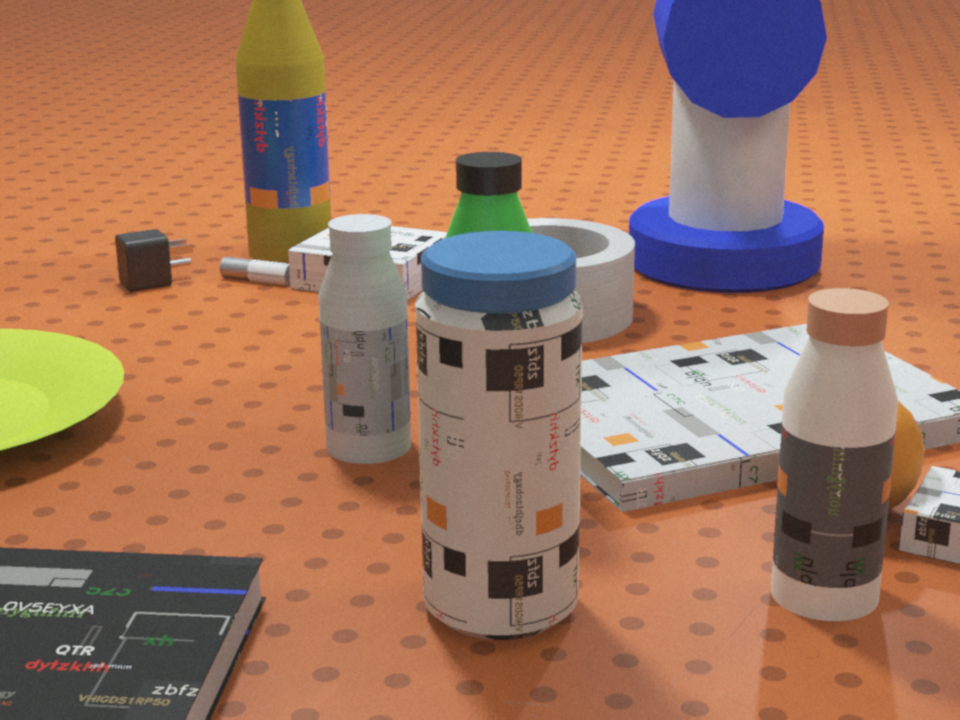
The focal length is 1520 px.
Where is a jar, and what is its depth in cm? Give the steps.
Pixel: (499, 432)
Endpoints: (499, 231), (499, 639)
Apparent span = 639 - 231 = 408 px
Real span ≈ 15.8 cm
Distance from the camera = focal length · real span / apparent span = 1520 · 15.8 / 408 = 58.9 cm
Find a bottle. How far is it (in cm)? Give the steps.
Pixel: (835, 461)
Endpoints: (822, 619), (850, 289)
Apparent span = √((850 - 822)² + (619 - 289)²) = 331 px
Real span ≈ 13.2 cm
Distance from the camera = focal length · real span / apparent span = 1520 · 13.2 / 331 = 60.6 cm
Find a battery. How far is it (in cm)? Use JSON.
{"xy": [255, 270], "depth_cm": 101.4}
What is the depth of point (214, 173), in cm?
130.4
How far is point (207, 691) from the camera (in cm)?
54.9
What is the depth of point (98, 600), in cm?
59.1
